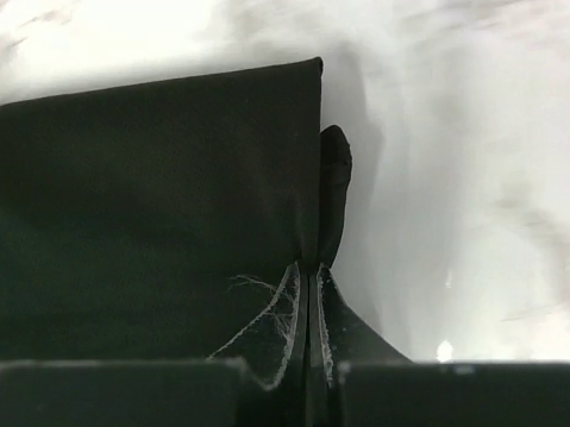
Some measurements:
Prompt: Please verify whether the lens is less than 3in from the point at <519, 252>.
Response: No.

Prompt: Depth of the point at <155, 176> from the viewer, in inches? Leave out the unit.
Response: 6.4

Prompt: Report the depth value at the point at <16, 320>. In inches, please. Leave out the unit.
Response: 7.6

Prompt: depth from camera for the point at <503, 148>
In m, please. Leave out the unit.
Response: 0.143

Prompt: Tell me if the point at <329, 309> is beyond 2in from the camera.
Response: Yes.

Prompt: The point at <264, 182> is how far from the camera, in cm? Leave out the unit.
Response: 15.3

